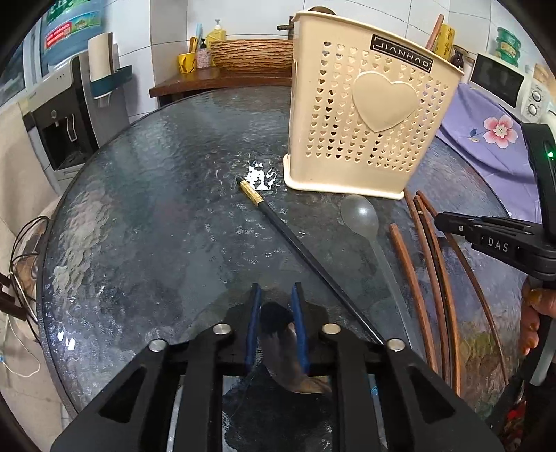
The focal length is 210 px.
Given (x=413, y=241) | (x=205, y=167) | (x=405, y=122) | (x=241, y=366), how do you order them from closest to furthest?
(x=241, y=366), (x=405, y=122), (x=413, y=241), (x=205, y=167)

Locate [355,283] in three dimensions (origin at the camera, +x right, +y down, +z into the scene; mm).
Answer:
(55, 35, 141)

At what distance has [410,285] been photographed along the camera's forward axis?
137 millimetres

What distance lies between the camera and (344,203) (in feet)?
0.58

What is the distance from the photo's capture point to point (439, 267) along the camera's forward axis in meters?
0.15

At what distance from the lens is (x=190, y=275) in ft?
0.45

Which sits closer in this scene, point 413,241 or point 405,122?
point 405,122

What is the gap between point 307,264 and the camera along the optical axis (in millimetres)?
149

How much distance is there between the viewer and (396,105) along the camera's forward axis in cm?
12.2

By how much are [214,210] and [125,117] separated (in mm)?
898

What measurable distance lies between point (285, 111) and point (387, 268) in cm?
32.5

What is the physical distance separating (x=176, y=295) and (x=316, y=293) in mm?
93

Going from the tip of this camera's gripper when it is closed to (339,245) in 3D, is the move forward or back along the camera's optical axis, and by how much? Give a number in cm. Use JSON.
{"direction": "forward", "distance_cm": 3.0}

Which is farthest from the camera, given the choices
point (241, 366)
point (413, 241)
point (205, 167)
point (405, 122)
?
point (205, 167)

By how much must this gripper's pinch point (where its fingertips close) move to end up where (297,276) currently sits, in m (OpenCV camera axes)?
(0.014, -0.006, 0.012)

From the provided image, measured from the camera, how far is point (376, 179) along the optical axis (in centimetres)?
18.5

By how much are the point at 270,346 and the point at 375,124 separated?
172 millimetres

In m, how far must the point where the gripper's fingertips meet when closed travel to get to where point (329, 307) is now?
0.04

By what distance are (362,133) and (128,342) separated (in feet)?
0.75

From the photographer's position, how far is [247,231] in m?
0.16

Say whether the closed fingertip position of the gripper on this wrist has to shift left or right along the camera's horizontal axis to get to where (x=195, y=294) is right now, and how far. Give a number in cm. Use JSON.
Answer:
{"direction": "left", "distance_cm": 5.3}

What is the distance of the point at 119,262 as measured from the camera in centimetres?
13.5

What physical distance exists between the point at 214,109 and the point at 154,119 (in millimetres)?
122

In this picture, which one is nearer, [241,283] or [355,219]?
[241,283]

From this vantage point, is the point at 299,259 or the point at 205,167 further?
the point at 205,167

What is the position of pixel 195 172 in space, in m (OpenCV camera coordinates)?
(-0.088, -0.065, 0.208)

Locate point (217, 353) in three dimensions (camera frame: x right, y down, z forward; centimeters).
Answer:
(-2.1, 4.3, 6.5)
